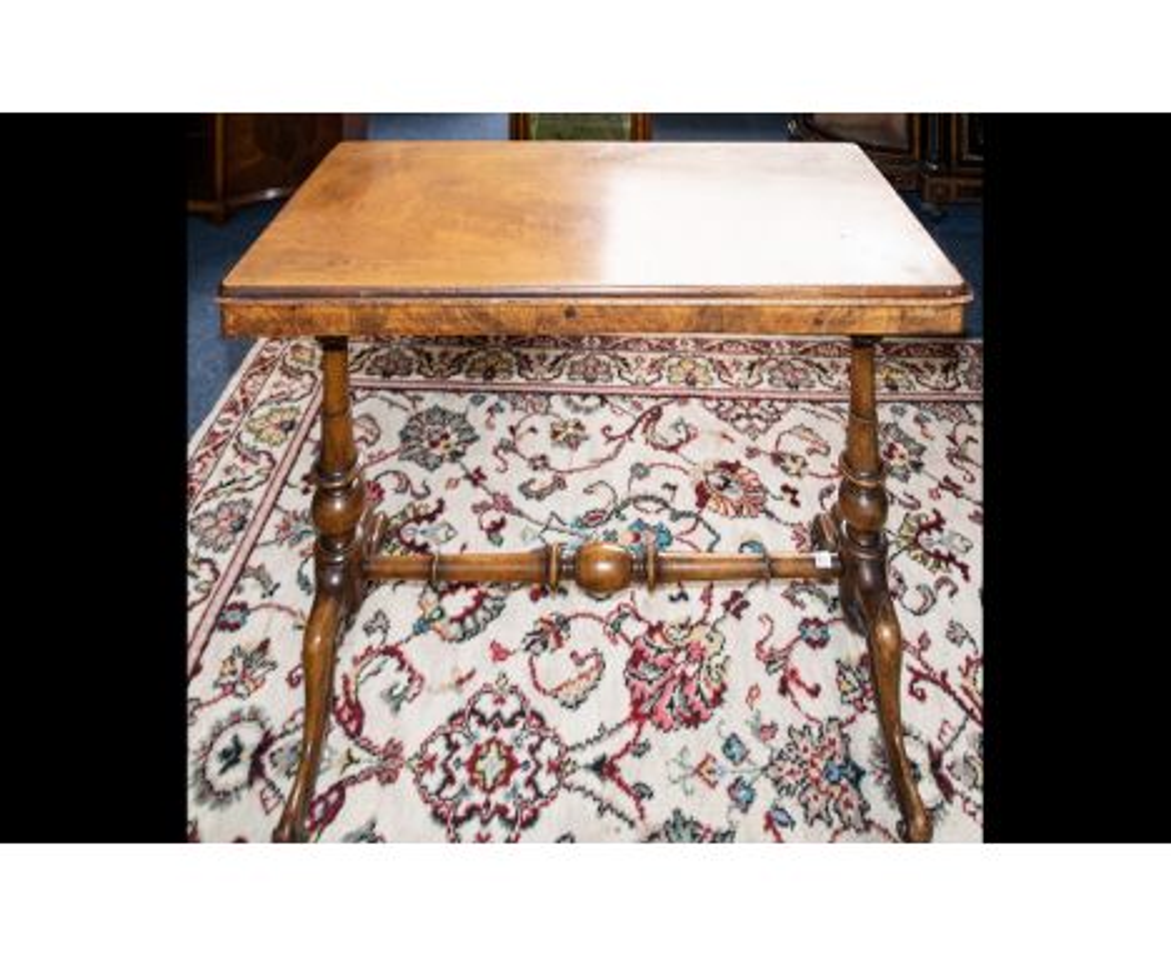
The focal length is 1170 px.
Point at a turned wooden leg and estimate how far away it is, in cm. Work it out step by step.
Location: (329, 574)
Edges: (304, 839), (344, 339)
Apparent span = sqrt((344 - 304)^2 + (839 - 339)^2) = 502 px
Physical span ≈ 69.3 cm
Distance = focal length * physical span / apparent span = 1170 * 69.3 / 502 = 161.5 cm
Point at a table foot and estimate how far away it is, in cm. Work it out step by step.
Location: (314, 711)
Edges: (294, 842), (329, 594)
Apparent span = sqrt((329 - 294)^2 + (842 - 594)^2) = 250 px
Physical span ≈ 32.9 cm
Distance = focal length * physical span / apparent span = 1170 * 32.9 / 250 = 154.0 cm
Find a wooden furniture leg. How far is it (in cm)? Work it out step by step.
Location: (869, 579)
Edges: (854, 339), (909, 839)
Apparent span = sqrt((909 - 854)^2 + (839 - 339)^2) = 503 px
Physical span ≈ 69.1 cm
Distance = focal length * physical span / apparent span = 1170 * 69.1 / 503 = 160.7 cm
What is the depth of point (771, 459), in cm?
211.7
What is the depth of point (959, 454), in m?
2.130
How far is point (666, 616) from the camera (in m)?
1.777
